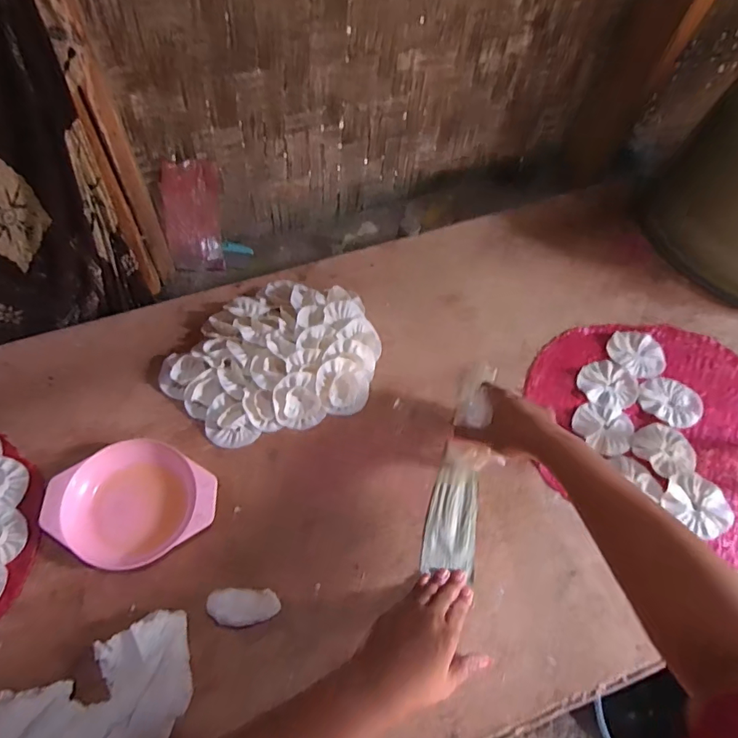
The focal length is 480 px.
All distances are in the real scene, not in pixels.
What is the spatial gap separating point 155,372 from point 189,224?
0.294 m

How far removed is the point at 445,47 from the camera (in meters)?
0.777

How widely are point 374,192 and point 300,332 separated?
16.48 inches

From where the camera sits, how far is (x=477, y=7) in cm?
74.7

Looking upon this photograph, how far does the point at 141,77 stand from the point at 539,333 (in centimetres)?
64.9

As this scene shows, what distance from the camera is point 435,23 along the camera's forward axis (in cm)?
73.7

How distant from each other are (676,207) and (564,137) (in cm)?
27.4

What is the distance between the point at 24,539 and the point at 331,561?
353 mm

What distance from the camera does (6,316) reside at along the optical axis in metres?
0.643

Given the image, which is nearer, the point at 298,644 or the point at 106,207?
the point at 298,644

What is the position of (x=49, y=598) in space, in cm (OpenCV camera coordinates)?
(-34.3, 24.7, 47.7)

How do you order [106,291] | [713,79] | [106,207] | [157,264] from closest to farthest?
[106,207] < [106,291] < [157,264] < [713,79]

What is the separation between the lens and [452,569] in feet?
1.797

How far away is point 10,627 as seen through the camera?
1.509 ft

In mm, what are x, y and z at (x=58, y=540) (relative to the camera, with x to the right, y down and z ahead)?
(-342, 189, 493)

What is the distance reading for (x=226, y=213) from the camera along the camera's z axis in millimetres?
833

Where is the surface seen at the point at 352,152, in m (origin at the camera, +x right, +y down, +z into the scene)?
(-0.033, -0.376, 0.867)

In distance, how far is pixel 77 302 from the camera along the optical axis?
0.663 metres

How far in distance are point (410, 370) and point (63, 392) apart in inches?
18.91

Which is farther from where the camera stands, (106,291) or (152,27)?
(106,291)

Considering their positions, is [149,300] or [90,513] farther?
[149,300]

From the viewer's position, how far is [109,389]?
62.9 cm

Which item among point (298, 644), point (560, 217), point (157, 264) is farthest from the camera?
point (560, 217)
